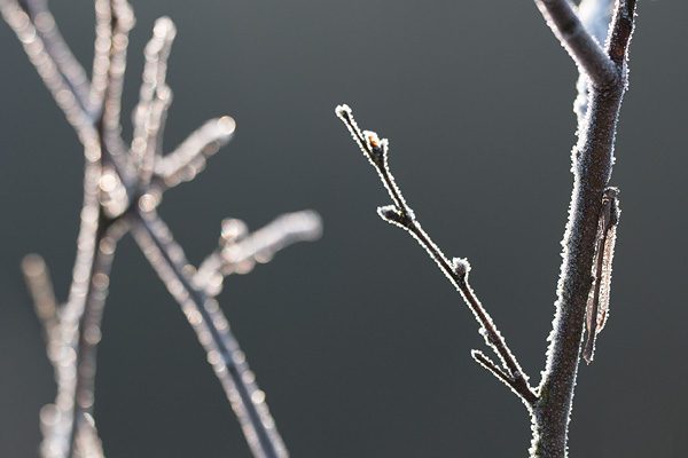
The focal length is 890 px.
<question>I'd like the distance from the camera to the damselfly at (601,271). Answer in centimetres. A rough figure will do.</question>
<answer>18 cm</answer>
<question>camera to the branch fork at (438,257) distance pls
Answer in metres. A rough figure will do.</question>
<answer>0.18 m</answer>
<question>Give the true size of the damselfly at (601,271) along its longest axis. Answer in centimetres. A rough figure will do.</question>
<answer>3 cm</answer>
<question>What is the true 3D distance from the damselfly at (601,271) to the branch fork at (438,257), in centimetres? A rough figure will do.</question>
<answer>3 cm</answer>
